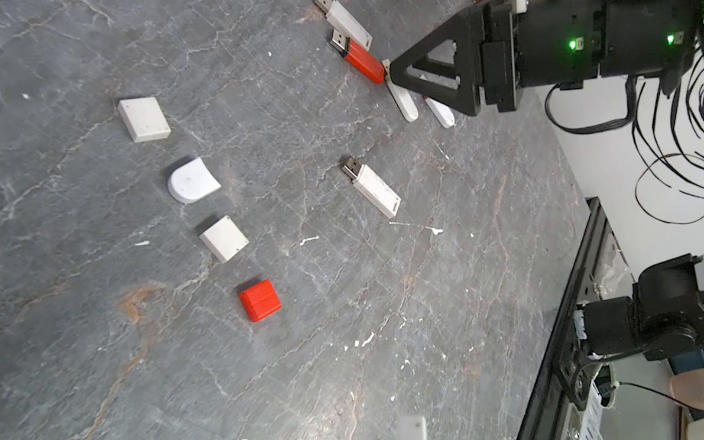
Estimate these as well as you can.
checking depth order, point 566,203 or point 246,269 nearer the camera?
point 246,269

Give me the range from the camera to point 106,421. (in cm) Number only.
17.3

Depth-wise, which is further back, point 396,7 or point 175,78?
point 396,7

